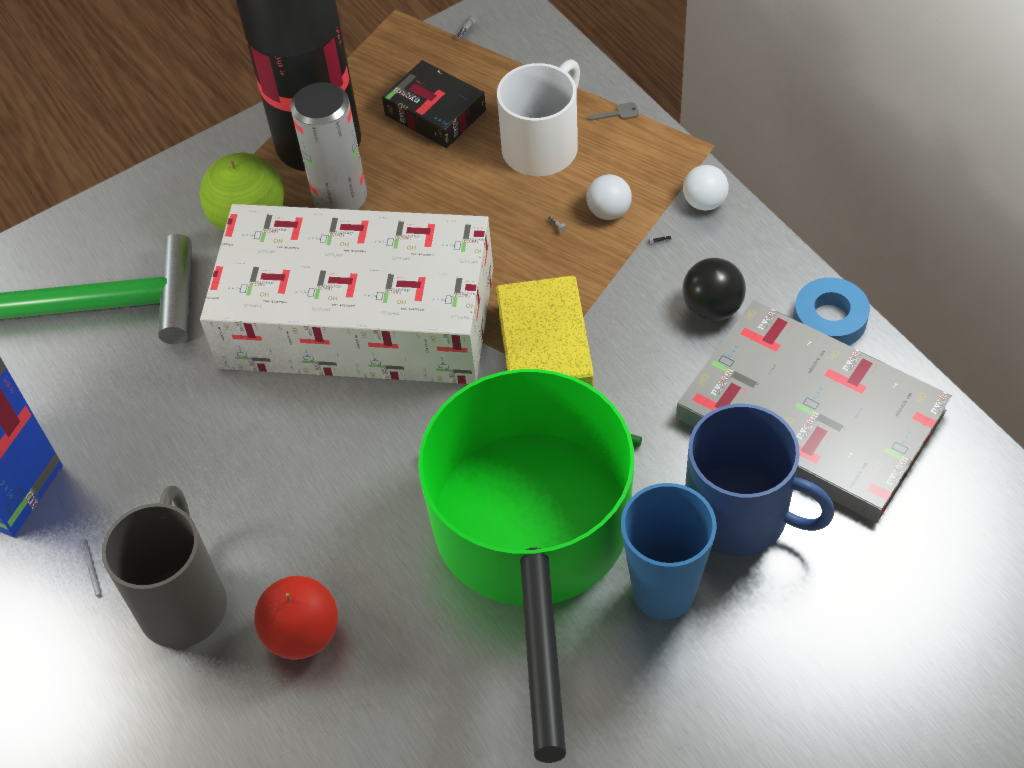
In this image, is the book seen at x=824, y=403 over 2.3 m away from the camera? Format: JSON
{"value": false}

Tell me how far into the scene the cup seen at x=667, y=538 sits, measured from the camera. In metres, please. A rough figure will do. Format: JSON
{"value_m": 1.2}

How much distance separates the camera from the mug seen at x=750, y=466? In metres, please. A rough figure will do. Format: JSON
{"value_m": 1.3}

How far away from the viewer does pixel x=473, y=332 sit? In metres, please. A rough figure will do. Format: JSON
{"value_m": 1.3}

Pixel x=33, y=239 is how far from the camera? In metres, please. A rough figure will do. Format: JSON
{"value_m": 1.5}

